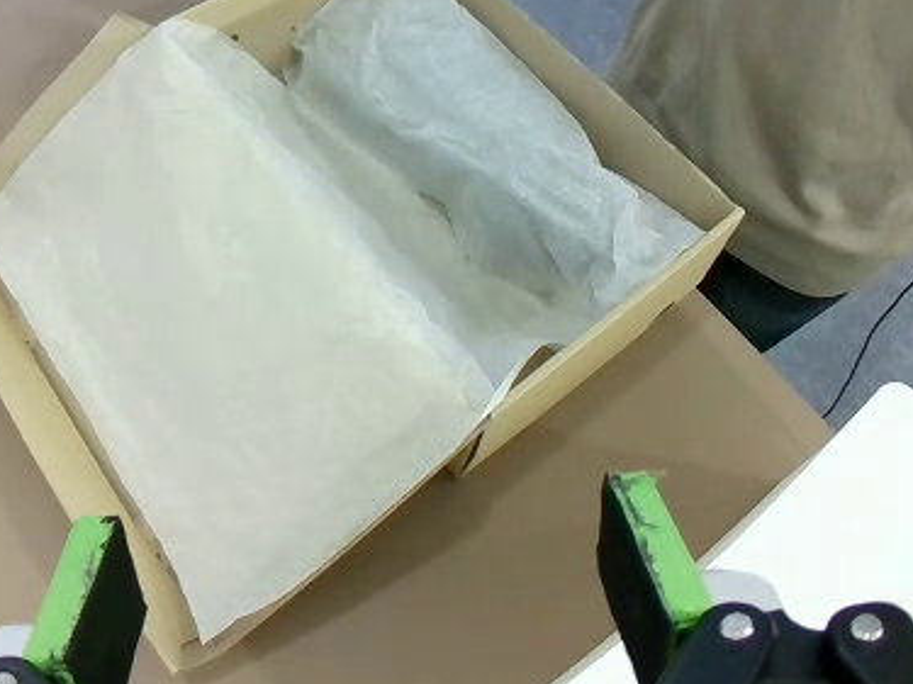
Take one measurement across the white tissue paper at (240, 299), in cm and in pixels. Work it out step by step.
Real size ≈ 36.2 cm
Endpoints: (96, 433), (505, 55)
Apparent size = √((505 - 96)² + (433 - 55)²) = 557 px
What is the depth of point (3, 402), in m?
0.487
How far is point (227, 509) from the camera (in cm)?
46.9
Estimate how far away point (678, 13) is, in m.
0.646
